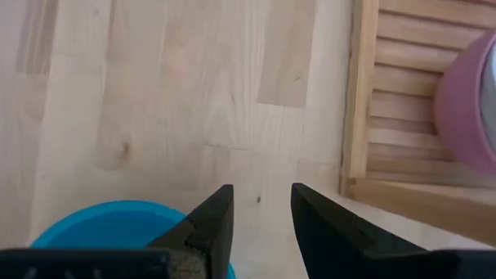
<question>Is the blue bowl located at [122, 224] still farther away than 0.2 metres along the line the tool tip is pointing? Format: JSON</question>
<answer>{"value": false}</answer>
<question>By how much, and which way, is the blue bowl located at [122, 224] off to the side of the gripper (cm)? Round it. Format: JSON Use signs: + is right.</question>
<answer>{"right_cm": -10}</answer>
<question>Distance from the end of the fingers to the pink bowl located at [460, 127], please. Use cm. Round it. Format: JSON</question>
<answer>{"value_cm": 21}</answer>
